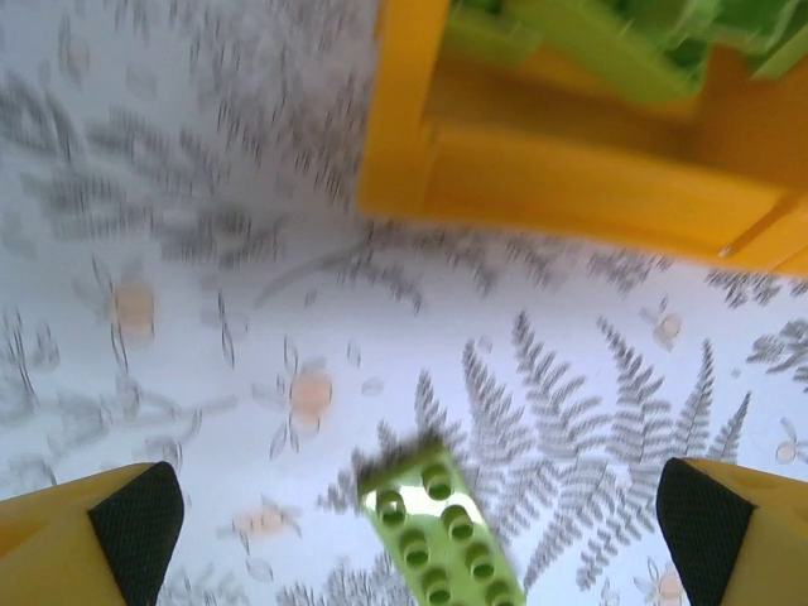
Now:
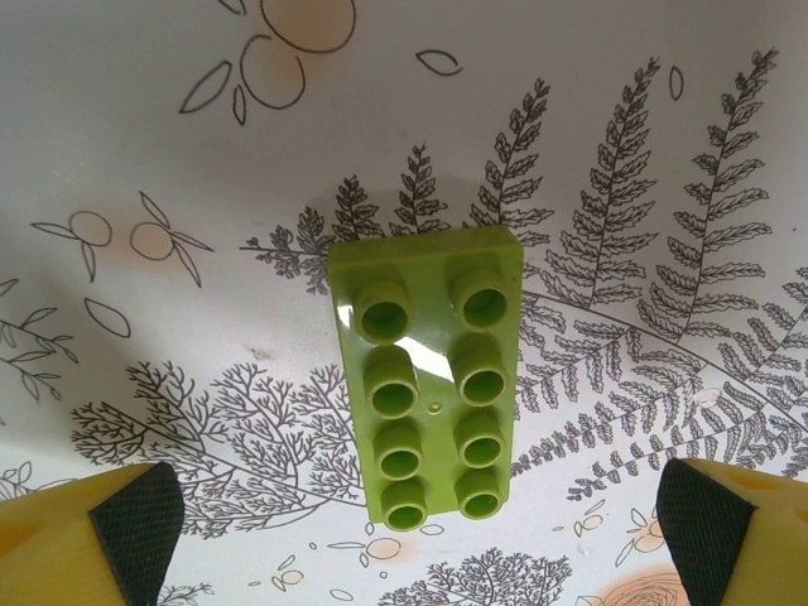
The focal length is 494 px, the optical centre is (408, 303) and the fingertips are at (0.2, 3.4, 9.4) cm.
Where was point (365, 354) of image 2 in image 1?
[394, 538]
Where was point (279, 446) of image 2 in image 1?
out of view
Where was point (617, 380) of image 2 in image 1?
[557, 494]
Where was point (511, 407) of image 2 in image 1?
[490, 538]
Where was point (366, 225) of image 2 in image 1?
[371, 470]
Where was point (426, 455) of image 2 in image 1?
[454, 586]
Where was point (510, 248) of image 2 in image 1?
[442, 452]
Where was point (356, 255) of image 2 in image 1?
[371, 486]
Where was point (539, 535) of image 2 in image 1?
out of view
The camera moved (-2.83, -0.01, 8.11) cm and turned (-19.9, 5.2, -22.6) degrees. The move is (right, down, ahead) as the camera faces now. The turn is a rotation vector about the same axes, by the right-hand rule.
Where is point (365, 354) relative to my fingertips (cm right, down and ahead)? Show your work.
Same point in image 1: (394, 538)
Lens distortion: small
Corrected for the turn = (394, 538) rotated by (19.9, -5.2, 22.6) degrees = (302, 327)
Shift in x = 302 - 365 = -63 px
Pixels from centre = 302 - 408 = -106 px
Depth = (focal length · move right - pixels from centre · move ahead) / shift = (494 · (-2.83) - (-106) · 8.11) / (-63) = (-1398.02 - (-859.66)) / (-63) = -538.36 / (-63) = 8.5 cm
Right of the camera = (x - centre x) · depth / focal length = (365 - 408) · 8.5 / 494 = -0.7 cm
Down from the camera = (y - centre y) · depth / focal length = (354 - 303) · 8.5 / 494 = 0.9 cm
From the fingertips = (right, down, depth) - fingertips = (-0.7, 0.9, 8.5) - (0.2, 3.4, 9.4) = (-0.9, -2.5, -0.9) cm
Would the fingertips close on that exact spot? no
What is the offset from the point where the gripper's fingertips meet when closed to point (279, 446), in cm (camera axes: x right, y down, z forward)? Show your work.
Same point in image 1: out of view, so can't triangulate
Estimated depth ≈ 10.6 cm
Right of the camera = (x - centre x) · depth / focal length = (279 - 408) · 10.6 / 494 = -2.8 cm
Down from the camera = (y - centre y) · depth / focal length = (446 - 303) · 10.6 / 494 = 3.1 cm
From the fingertips = (right, down, depth) - fingertips = (-2.8, 3.1, 10.6) - (0.2, 3.4, 9.4) = (-3.0, -0.3, 1.2) cm
Would the fingertips close on that exact spot? maybe
